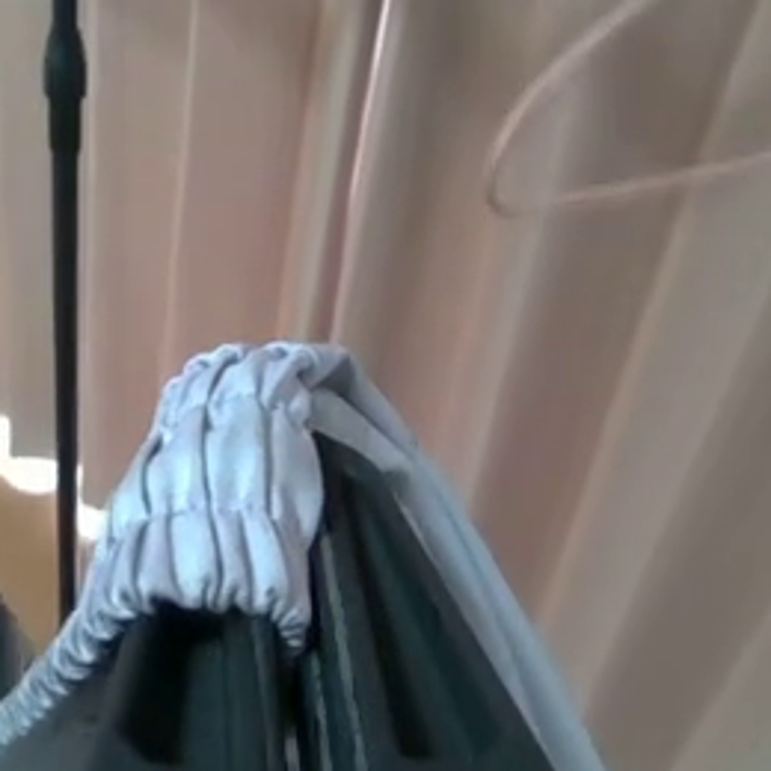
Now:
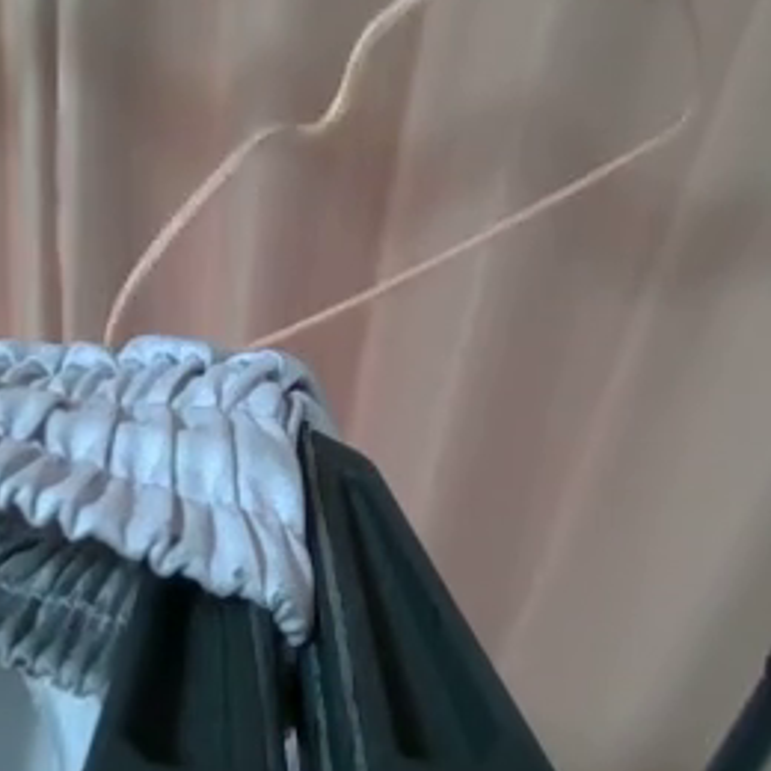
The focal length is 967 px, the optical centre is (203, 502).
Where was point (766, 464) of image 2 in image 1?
out of view
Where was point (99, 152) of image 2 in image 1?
[409, 95]
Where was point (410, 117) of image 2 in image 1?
[740, 64]
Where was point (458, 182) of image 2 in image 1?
out of view
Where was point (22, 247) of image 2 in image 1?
[312, 191]
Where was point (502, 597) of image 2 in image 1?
[762, 579]
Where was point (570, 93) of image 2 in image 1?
out of view
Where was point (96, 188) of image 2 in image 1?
[400, 130]
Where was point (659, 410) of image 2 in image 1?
out of view
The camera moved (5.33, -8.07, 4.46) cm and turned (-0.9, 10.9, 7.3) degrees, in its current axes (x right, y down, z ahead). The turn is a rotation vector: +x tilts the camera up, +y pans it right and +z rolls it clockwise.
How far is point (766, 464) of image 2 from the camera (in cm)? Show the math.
In image 1: out of view, so can't triangulate
Depth ≈ 67.0 cm
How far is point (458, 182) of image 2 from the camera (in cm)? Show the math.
In image 1: out of view, so can't triangulate
Depth ≈ 65.0 cm
